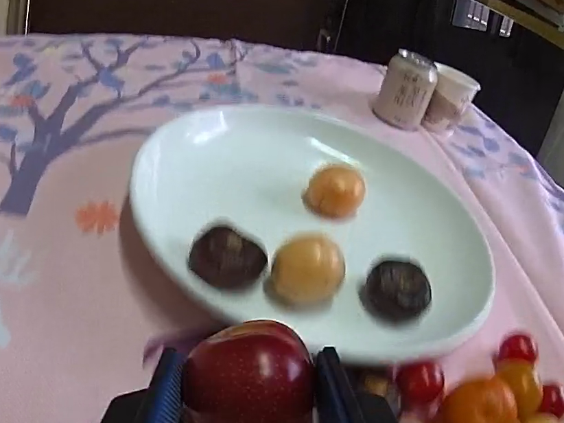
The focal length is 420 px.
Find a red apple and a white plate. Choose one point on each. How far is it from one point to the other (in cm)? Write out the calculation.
Red apple: pixel (248, 387), depth ≈ 10.3 cm
White plate: pixel (237, 164), depth ≈ 32.7 cm
Offset across the image ≈ 10.6 cm
Depth offset = 32.7 - 10.3 = 22.4 cm
Straight-line distance = √(offset across the image² + depth offset²) = √(10.6² + 22.4²) = 24.8 cm
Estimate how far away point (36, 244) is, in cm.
23.7
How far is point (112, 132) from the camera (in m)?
0.341
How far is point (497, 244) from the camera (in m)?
0.345
